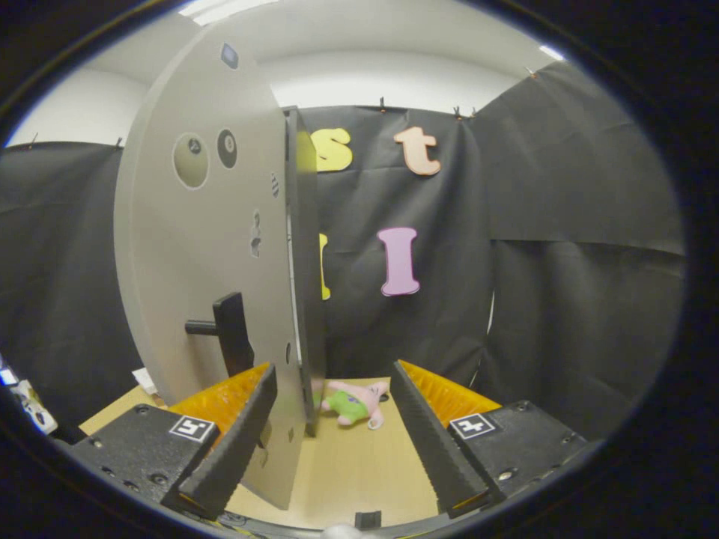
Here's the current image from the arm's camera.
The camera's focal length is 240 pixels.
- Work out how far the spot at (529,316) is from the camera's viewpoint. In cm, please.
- ~71.9 cm
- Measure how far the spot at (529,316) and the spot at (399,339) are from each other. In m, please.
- ~0.575 m
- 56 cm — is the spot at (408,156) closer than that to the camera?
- no
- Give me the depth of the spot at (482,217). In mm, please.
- ~917 mm
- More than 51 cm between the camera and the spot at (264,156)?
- no
